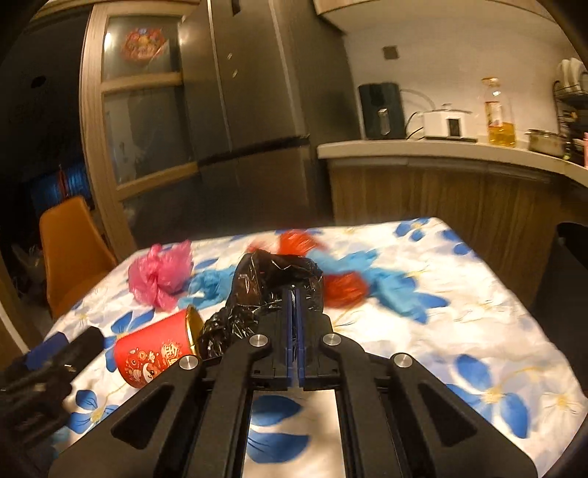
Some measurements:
In this image, the depth of the spot at column 317, row 174 is roughly 0.86 m.
Looking through the camera, the spot at column 425, row 278 is about 0.26 m away.
As far as I can tell, the spot at column 169, row 170 is 1.09 m from the camera.
Comparing the spot at column 239, row 200 and the spot at column 248, row 245, the smaller distance from the camera belongs to the spot at column 248, row 245.
Between the spot at column 110, row 278 and the spot at column 457, row 124, the one more in the foreground is the spot at column 110, row 278.
